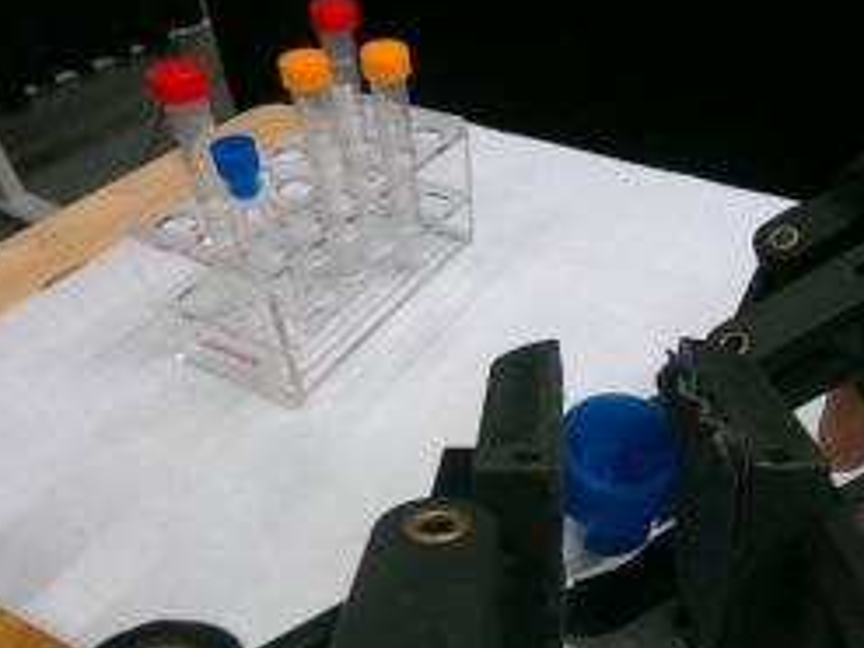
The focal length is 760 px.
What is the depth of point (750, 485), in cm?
7.2
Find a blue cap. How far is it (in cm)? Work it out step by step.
Pixel: (620, 432)
Edge pixels: (620, 394), (620, 551)
Size in pixels = 551 − 394 = 157 px
True size ≈ 2.3 cm
Depth = focal length × true size / size in pixels = 760 × 2.3 / 157 = 11.1 cm
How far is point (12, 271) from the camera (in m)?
0.451
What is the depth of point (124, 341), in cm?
37.5
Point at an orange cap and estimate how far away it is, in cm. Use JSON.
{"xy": [383, 54], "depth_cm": 33.4}
